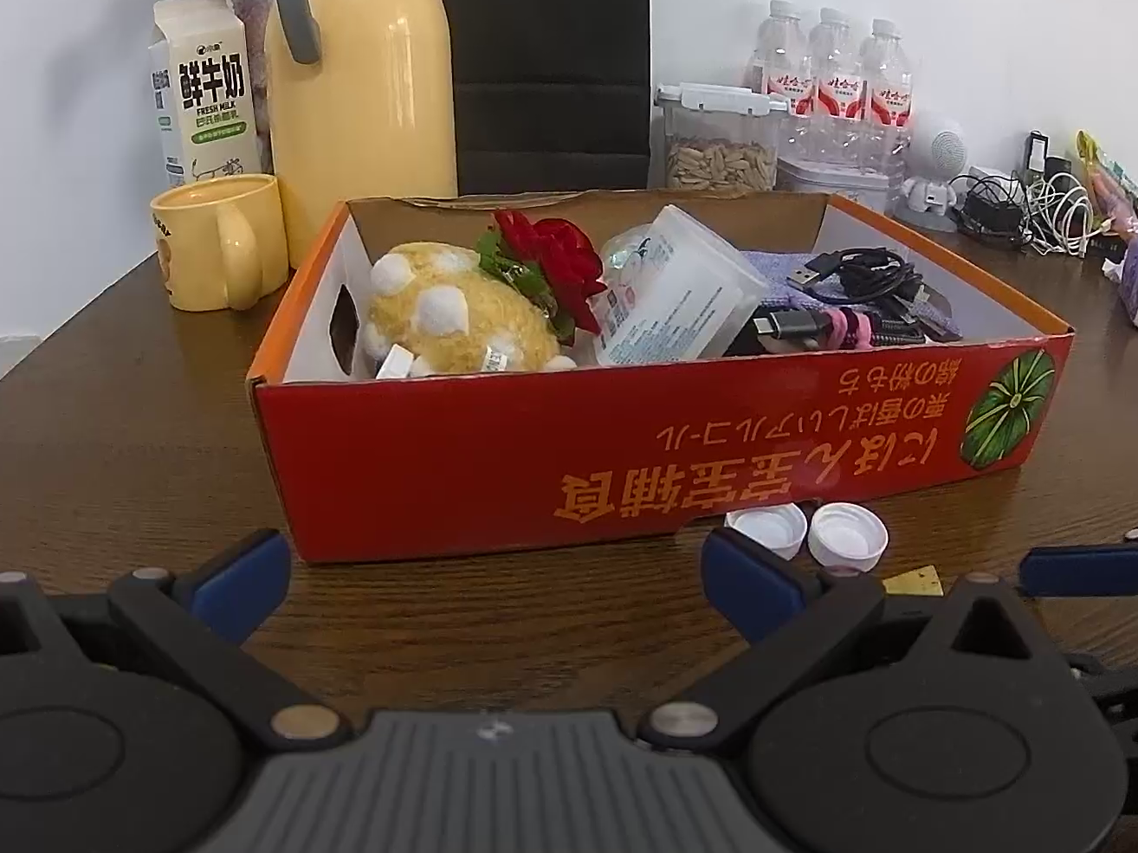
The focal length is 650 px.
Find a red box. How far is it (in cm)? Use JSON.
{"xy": [475, 462], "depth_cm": 18.7}
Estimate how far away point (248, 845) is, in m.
0.040
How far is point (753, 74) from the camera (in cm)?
58.4
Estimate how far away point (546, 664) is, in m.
0.174
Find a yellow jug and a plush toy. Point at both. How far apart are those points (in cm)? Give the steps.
Yellow jug: pixel (359, 82), depth ~ 38.9 cm
Plush toy: pixel (480, 309), depth ~ 23.1 cm
Offset in the image plane ~ 18.9 cm
Depth offset = 38.9 - 23.1 = 15.8 cm
Straight-line distance = sqrt(offset in the image plane**2 + depth offset**2) = sqrt(18.9**2 + 15.8**2) = 24.6 cm
